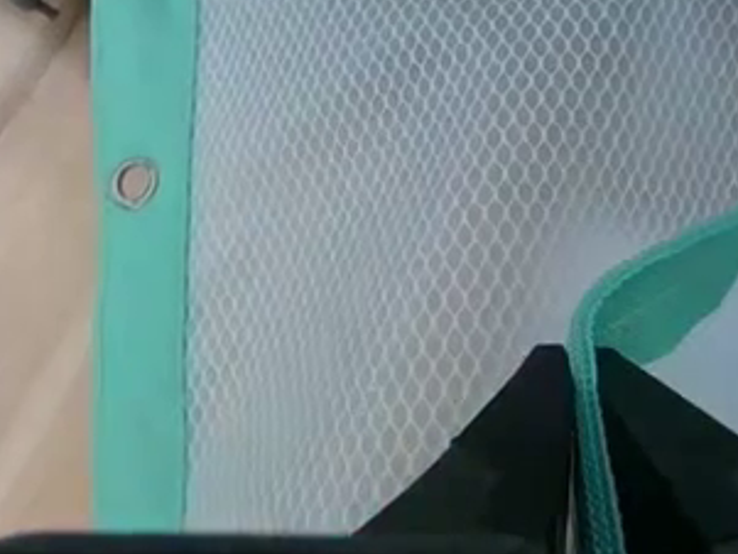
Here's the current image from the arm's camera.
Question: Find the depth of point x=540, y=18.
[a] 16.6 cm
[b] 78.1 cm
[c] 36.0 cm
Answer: [a] 16.6 cm

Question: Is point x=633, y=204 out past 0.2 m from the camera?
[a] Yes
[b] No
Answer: [b] No

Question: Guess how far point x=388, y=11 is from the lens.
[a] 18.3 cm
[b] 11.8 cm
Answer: [a] 18.3 cm

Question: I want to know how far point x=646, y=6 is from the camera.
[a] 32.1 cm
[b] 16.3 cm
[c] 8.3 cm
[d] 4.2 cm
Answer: [b] 16.3 cm

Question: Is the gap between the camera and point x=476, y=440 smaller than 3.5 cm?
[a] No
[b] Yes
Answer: [a] No

